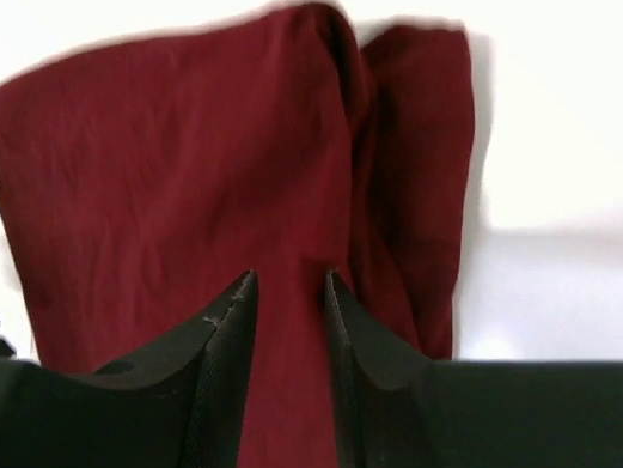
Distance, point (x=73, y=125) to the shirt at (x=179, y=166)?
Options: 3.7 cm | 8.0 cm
8.0 cm
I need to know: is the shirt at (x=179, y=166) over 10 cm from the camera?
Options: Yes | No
Yes
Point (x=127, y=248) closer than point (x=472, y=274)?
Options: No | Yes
No
